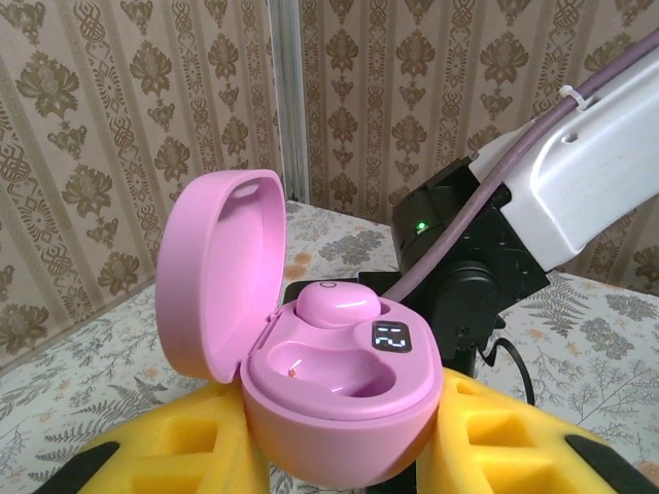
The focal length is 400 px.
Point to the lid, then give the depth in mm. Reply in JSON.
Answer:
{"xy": [217, 269], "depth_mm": 86}

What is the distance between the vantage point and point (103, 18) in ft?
1.65

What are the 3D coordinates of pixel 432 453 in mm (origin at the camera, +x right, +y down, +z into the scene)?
(17, 36, 69)

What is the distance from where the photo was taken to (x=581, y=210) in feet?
0.61

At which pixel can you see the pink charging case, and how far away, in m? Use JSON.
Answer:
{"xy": [345, 412], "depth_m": 0.064}

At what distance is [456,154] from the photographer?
2.287ft

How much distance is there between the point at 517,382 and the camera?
17.73 inches

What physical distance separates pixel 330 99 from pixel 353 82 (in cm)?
6.4

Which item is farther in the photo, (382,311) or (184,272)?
(382,311)

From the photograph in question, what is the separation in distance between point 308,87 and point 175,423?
0.81 m

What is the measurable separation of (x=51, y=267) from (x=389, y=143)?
578 millimetres

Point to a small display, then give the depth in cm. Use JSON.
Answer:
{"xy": [390, 336], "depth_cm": 8.8}

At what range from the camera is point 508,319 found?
537mm

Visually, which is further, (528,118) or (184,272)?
(528,118)

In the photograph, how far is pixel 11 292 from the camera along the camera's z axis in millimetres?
495

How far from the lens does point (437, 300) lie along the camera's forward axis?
0.19 metres

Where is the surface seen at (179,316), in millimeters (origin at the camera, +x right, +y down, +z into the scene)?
(-25, 11, 65)

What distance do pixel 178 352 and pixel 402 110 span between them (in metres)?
0.71

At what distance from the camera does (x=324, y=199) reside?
35.92 inches

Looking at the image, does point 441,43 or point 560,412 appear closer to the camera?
point 560,412
